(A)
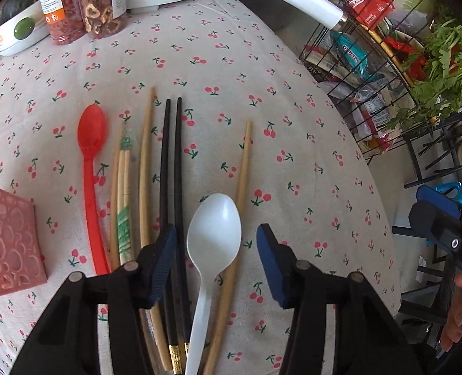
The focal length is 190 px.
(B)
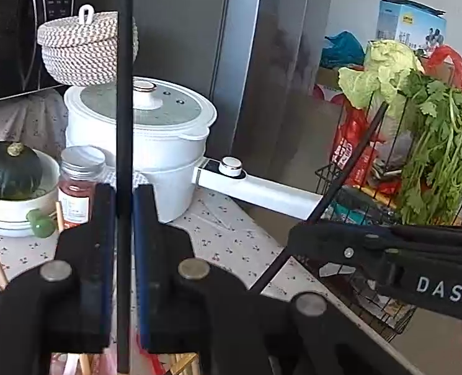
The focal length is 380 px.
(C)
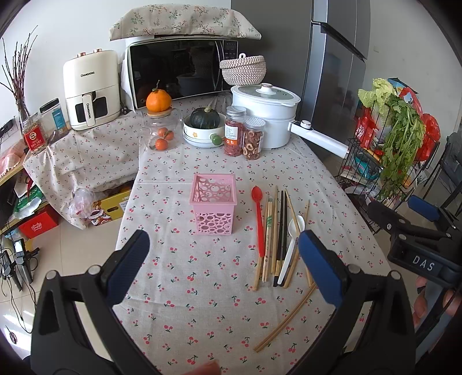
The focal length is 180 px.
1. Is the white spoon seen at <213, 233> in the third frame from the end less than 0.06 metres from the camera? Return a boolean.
False
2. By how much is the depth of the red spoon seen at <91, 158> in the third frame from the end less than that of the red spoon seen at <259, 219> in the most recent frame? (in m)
0.248 metres
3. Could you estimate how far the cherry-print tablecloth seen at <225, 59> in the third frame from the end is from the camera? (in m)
0.184 metres
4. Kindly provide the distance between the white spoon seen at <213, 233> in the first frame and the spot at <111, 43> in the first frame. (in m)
0.237 metres
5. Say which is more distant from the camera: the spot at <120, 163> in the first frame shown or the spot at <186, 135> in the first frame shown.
The spot at <186, 135> in the first frame shown
